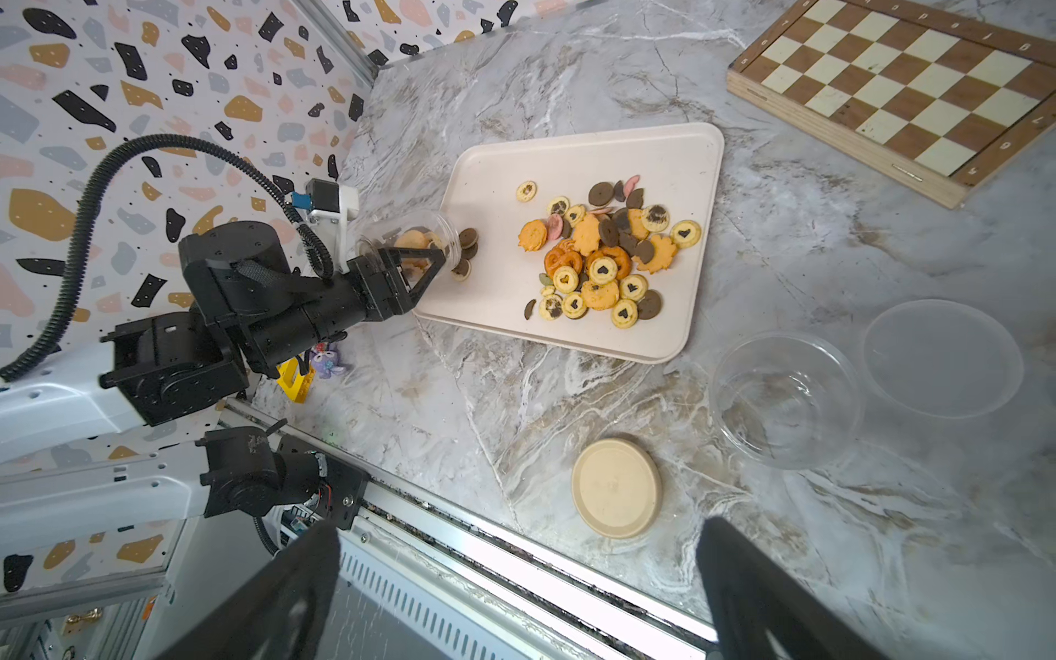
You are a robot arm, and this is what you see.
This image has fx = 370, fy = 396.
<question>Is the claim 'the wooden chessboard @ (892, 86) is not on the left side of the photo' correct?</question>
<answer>yes</answer>
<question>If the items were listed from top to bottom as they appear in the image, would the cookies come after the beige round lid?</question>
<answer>no</answer>
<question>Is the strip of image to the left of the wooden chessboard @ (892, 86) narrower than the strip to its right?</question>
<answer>no</answer>
